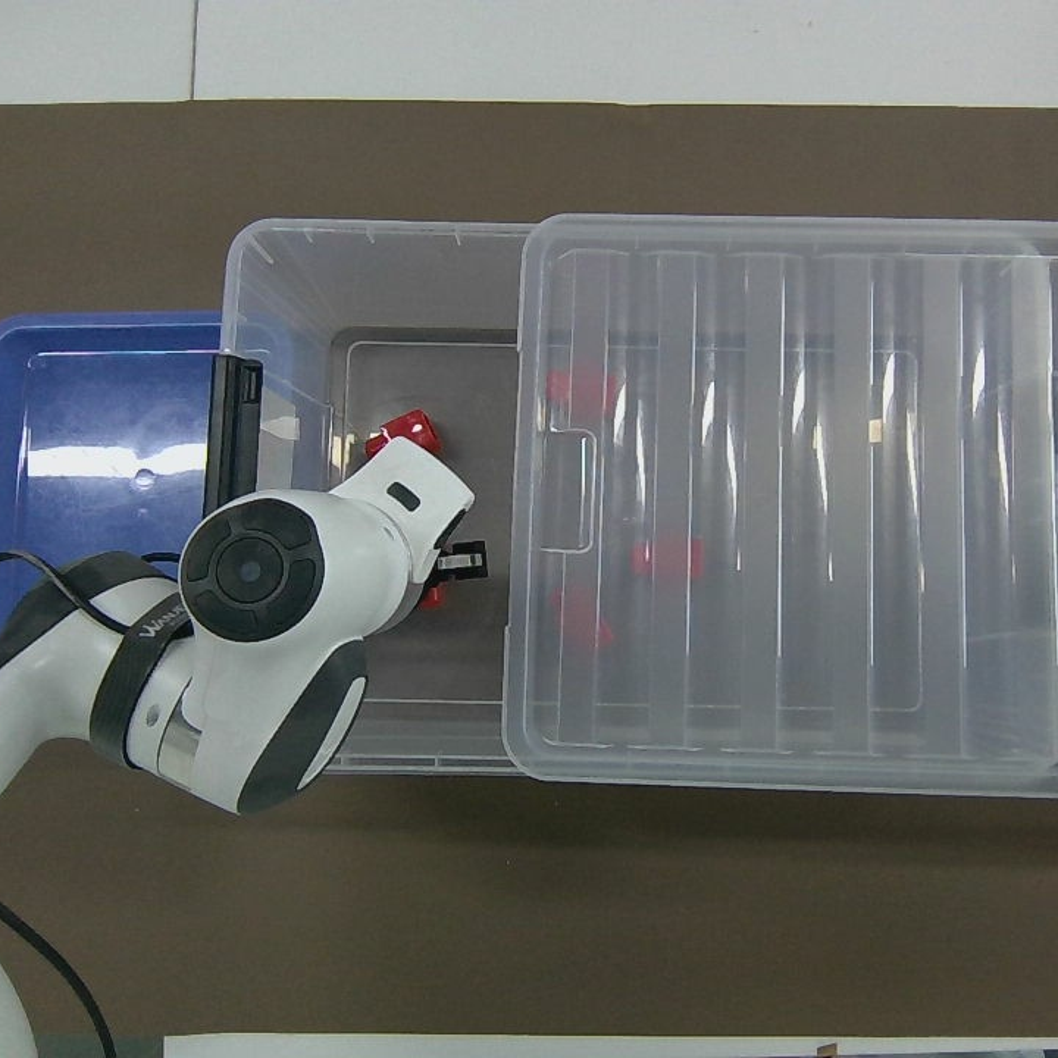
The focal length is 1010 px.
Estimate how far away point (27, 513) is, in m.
0.852
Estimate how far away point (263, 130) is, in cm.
89.3
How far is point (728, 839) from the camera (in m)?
0.830
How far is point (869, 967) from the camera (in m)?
0.815
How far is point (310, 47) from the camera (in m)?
0.909
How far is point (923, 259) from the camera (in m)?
0.699
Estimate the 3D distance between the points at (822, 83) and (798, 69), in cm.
2.5
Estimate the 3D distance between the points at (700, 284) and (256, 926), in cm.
61.7
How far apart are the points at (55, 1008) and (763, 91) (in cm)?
97.8
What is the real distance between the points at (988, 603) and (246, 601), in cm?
47.3
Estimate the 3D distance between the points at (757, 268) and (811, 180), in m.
0.239
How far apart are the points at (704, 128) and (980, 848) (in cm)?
66.0
